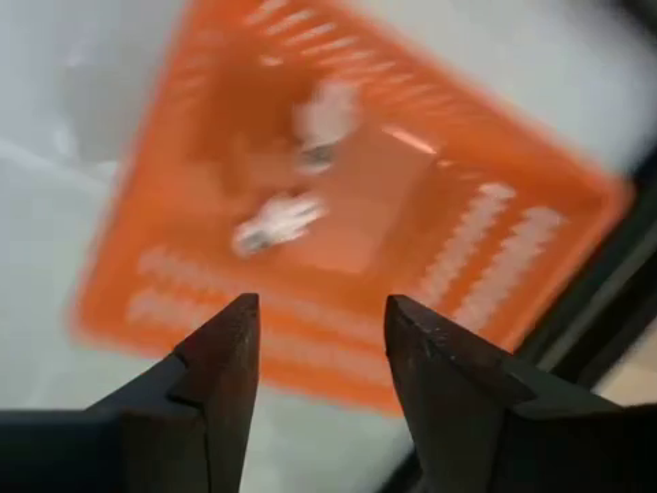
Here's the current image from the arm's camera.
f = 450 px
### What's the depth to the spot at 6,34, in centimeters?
14 centimeters

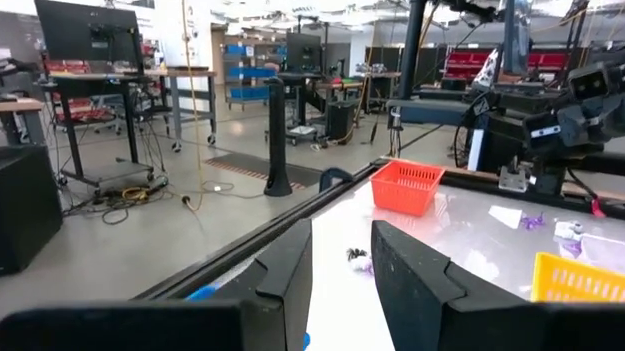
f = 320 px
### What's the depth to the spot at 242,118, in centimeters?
561 centimeters

